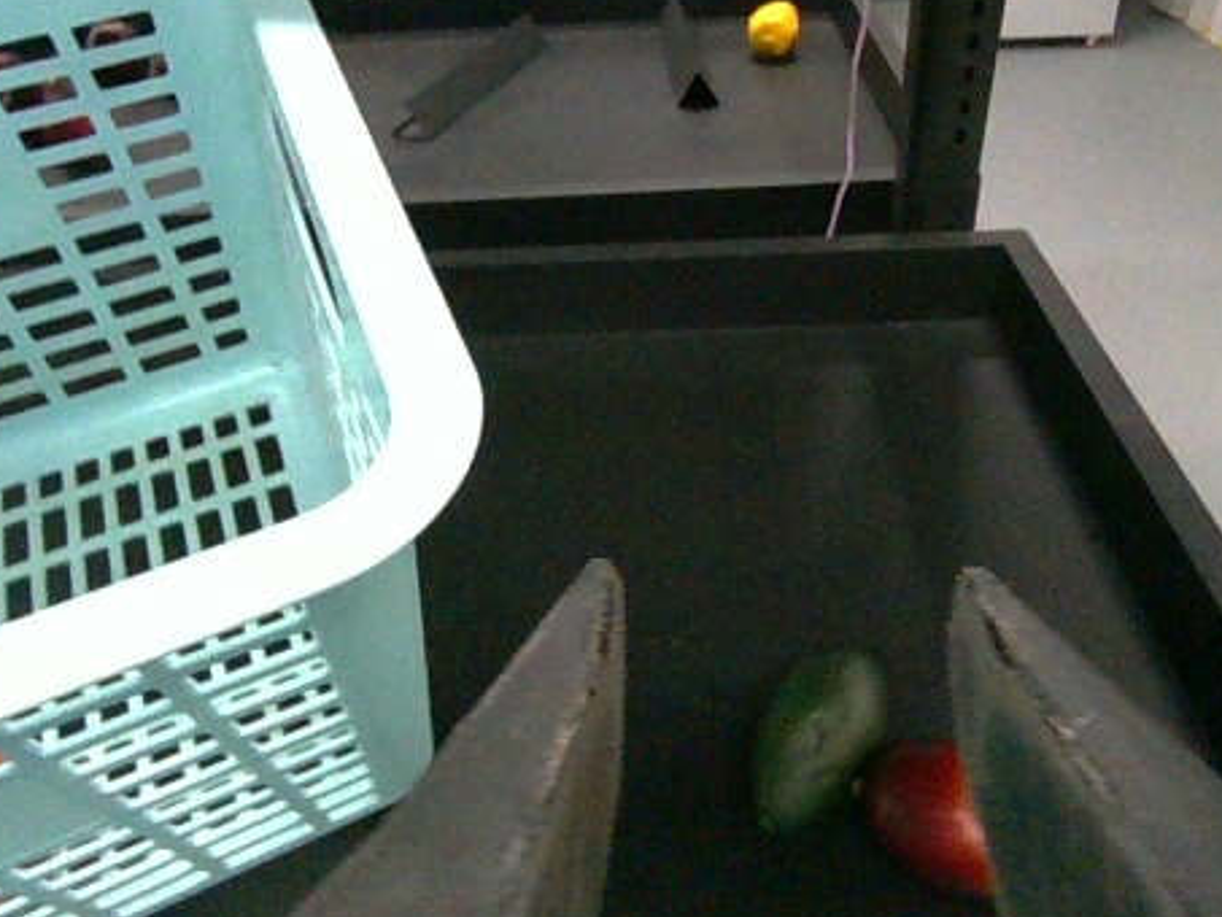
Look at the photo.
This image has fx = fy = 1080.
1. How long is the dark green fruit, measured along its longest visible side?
approximately 9.0 centimeters
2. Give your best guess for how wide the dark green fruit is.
approximately 4.9 centimeters
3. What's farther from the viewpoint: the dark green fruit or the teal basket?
the dark green fruit
